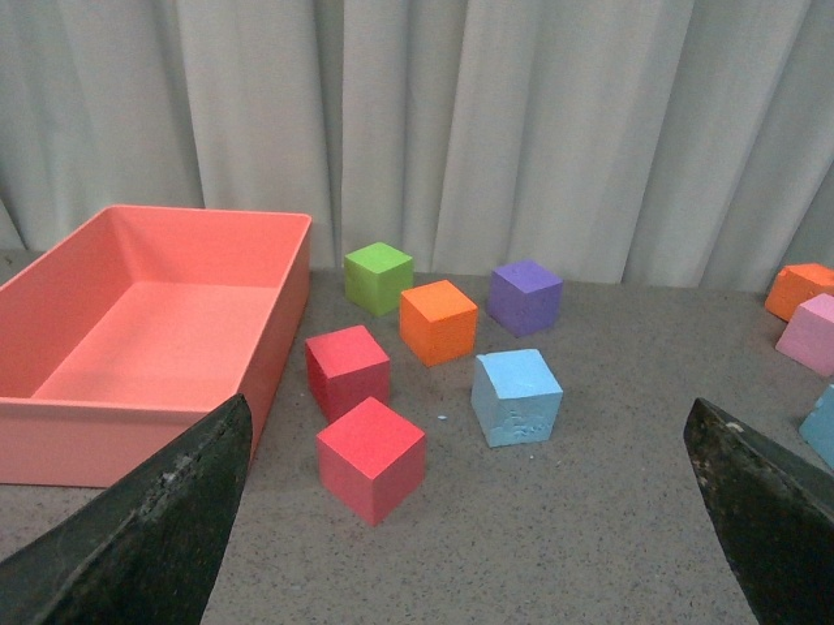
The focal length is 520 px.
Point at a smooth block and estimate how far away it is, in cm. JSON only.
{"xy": [372, 452], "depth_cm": 37.6}
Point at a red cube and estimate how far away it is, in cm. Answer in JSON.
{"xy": [348, 367], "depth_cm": 45.2}
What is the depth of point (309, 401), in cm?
49.9
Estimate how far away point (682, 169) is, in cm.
64.6
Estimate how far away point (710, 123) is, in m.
0.608
